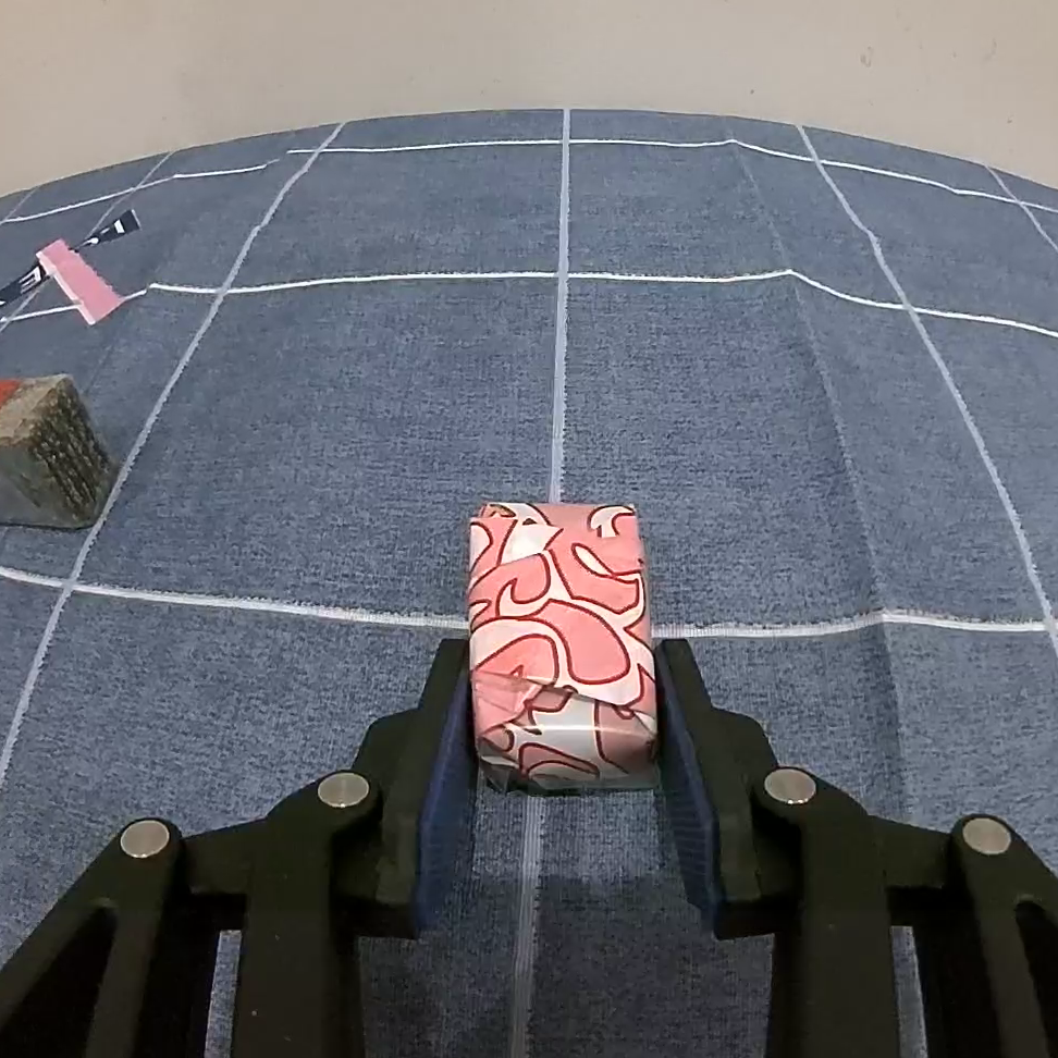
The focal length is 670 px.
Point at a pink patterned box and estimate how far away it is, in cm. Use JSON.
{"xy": [565, 698], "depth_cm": 10.2}
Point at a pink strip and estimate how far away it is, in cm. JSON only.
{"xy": [70, 271], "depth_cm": 24.2}
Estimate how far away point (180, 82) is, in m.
0.298
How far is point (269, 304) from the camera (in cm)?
20.9
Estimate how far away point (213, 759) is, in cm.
11.5
